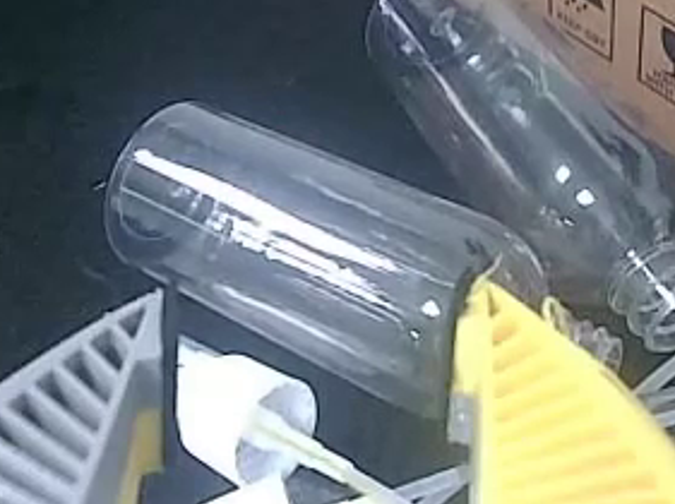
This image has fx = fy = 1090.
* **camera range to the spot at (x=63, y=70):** 0.36 meters
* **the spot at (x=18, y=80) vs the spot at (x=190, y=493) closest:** the spot at (x=190, y=493)
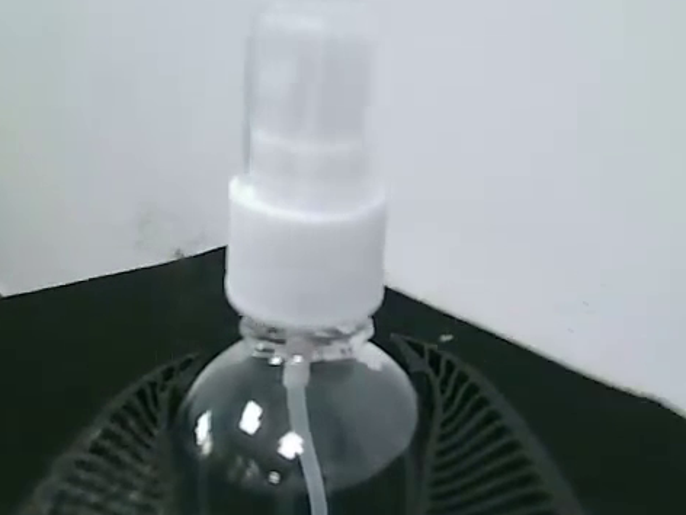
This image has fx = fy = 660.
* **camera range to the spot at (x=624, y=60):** 0.32 meters
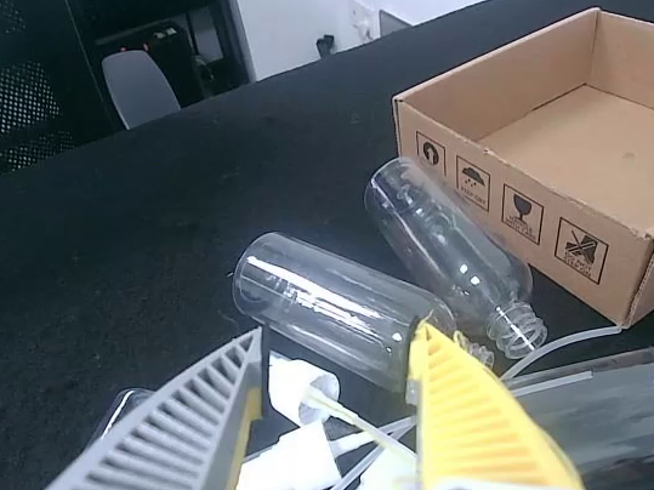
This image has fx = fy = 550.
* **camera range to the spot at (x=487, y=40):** 0.50 meters
